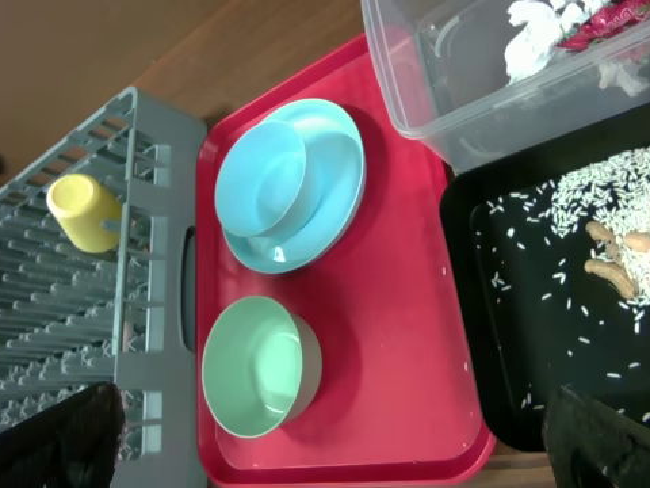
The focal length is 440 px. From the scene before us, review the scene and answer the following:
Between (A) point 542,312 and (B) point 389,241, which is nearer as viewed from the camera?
(A) point 542,312

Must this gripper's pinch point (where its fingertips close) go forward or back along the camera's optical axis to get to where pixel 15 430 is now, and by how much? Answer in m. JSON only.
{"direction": "back", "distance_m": 0.025}

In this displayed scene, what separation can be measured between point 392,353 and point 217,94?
42.6 cm

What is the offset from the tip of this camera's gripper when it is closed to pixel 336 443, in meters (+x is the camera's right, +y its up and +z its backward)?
(0.008, -0.133, -0.272)

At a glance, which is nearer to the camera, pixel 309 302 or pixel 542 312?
pixel 542 312

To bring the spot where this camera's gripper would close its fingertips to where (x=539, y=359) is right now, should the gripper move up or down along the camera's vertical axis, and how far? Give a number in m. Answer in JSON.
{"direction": "down", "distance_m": 0.044}

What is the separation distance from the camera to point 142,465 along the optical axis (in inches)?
15.62

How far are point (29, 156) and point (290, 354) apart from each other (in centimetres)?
81.2

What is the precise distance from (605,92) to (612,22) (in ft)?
0.187

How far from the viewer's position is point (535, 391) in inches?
11.48

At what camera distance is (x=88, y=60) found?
70.8 cm

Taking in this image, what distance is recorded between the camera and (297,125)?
18.58 inches

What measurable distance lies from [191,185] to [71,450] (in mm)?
486

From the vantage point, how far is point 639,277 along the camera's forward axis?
0.271 meters

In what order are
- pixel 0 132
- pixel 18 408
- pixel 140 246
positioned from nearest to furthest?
pixel 140 246 < pixel 18 408 < pixel 0 132

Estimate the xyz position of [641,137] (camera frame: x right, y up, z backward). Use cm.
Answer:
(20.8, 7.0, -28.2)

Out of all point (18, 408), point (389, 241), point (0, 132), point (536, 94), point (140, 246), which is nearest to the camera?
point (536, 94)

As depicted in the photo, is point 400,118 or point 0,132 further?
point 0,132

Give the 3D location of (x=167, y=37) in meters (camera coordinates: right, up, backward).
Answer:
(-0.246, 0.322, -0.686)

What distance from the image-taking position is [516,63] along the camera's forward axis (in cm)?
32.7

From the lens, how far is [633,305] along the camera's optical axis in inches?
10.64

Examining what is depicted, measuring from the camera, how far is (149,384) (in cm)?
42.6

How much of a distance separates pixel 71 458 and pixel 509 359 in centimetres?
29.0

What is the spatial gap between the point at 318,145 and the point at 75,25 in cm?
46.9

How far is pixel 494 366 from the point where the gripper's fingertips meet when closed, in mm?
242

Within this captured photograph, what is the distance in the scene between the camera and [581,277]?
29.1 cm

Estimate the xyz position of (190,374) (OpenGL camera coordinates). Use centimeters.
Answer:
(-14.1, -13.7, -46.2)
